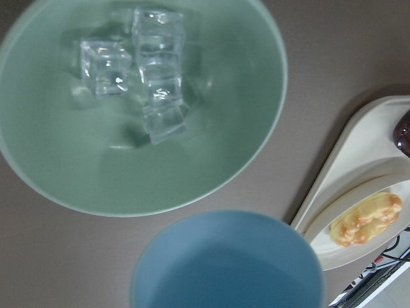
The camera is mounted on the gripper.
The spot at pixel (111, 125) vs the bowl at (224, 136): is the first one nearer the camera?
yes
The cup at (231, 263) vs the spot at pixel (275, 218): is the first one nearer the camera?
yes
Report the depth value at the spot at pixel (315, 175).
about 31.8 cm
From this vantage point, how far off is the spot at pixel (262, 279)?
about 16.0 cm
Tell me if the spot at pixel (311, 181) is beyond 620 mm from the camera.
no
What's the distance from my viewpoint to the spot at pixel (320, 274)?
about 16.3 cm
